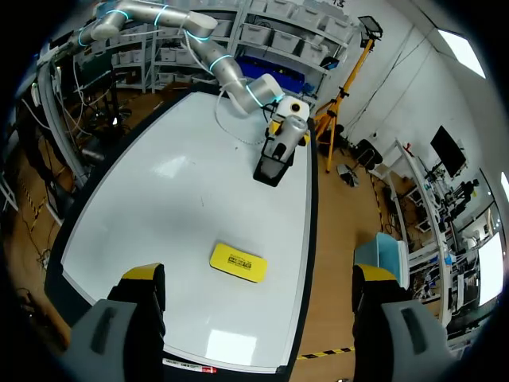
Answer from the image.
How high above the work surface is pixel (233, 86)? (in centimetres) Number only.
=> 14.1
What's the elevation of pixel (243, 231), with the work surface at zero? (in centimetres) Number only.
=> 0.0
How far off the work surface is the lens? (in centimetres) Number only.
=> 34.7
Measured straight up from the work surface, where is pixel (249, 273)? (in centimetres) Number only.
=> 2.5
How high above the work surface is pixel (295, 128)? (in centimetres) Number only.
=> 19.5
